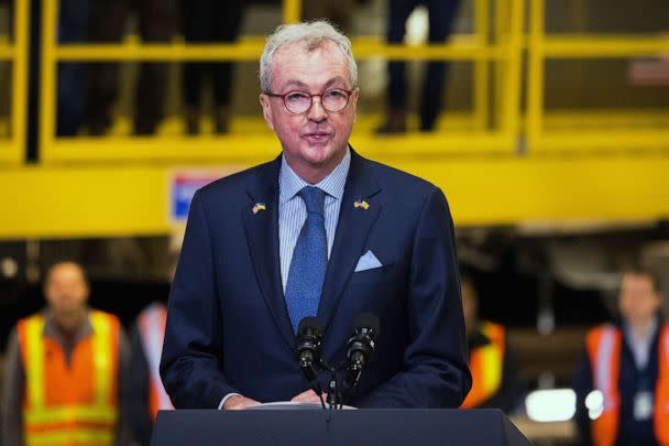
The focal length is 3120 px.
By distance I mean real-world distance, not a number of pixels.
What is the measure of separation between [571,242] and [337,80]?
104 feet

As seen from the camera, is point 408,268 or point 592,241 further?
point 592,241

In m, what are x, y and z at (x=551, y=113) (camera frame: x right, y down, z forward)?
(2.08, -1.04, 29.80)

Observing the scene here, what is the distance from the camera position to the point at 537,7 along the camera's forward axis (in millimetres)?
18891

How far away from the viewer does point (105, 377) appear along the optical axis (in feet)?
55.2

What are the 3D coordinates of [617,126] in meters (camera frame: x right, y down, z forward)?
(2.31, -0.79, 25.42)

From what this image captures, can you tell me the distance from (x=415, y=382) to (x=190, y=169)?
36.2 feet

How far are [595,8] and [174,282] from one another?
32379 mm

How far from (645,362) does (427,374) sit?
9.65 metres

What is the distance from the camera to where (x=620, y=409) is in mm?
16531

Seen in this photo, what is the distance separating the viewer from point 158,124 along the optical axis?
65.0ft

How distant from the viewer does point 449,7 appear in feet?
62.6

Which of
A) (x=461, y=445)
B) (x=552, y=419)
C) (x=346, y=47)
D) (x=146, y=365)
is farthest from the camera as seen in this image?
(x=552, y=419)

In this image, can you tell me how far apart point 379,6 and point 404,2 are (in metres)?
17.0

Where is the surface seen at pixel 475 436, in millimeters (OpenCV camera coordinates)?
(269, 406, 5937)

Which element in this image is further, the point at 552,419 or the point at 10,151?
the point at 552,419

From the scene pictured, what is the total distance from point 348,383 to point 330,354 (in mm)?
588

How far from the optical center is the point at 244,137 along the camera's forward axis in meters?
19.4

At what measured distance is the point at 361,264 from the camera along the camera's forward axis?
7164 millimetres

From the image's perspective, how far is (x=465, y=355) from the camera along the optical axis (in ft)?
24.1

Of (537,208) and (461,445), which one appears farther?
(537,208)

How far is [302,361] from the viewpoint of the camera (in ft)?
20.5

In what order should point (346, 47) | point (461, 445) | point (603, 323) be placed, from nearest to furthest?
1. point (461, 445)
2. point (346, 47)
3. point (603, 323)
